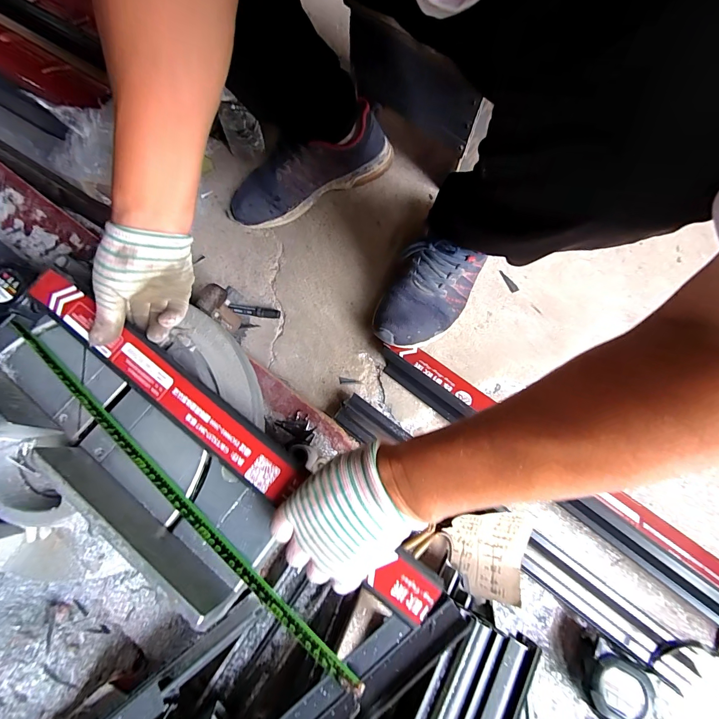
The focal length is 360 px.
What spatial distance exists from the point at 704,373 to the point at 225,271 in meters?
0.58

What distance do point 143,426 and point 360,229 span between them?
432mm

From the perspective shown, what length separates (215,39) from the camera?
0.28 meters

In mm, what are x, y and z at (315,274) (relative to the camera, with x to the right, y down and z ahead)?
(-71, -136, 574)

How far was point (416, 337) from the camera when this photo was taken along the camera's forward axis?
1.620ft

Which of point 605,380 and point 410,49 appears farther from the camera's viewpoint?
point 410,49

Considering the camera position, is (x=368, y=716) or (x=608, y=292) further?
(x=608, y=292)

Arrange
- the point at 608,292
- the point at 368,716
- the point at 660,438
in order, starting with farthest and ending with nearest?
the point at 608,292, the point at 368,716, the point at 660,438

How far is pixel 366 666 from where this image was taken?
0.33 meters

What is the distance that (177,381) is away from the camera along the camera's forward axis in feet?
1.21

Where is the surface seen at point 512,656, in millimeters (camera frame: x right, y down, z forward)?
(154, 299, 359)

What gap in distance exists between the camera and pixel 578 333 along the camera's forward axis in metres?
0.53

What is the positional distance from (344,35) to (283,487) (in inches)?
37.41

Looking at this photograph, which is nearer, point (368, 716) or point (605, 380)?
point (605, 380)

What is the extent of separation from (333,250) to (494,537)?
1.544ft

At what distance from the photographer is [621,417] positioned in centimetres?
19.1

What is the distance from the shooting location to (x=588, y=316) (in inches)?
21.26

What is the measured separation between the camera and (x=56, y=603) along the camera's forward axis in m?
0.42

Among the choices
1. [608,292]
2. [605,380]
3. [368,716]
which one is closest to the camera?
[605,380]

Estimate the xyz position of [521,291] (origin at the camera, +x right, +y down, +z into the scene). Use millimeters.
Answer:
(253, -106, 555)

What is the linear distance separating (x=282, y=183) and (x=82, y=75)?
1.419 ft

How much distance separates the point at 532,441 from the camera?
22.8 cm

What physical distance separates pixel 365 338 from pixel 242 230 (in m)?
0.29
